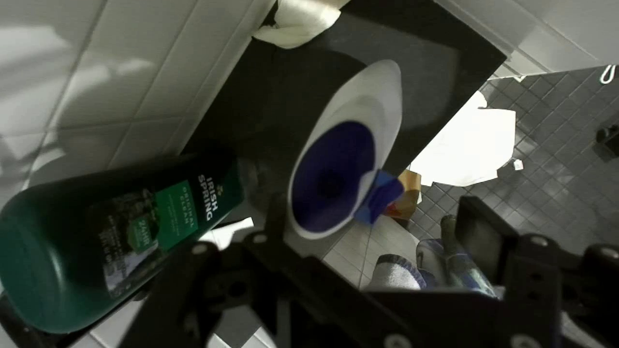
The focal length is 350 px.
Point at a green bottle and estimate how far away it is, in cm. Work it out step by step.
Pixel: (115, 241)
Opposite edges: (107, 170), (134, 291)
Apparent span = sqrt((134 - 107)^2 + (291 - 170)^2) = 124 px
True span: about 8.5 cm
Distance = focal length * true span / apparent span = 350 * 8.5 / 124 = 24.0 cm
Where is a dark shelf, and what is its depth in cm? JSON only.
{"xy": [431, 81], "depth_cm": 33.0}
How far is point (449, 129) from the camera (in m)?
1.185
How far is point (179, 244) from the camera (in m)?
0.286
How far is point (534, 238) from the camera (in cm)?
11.9
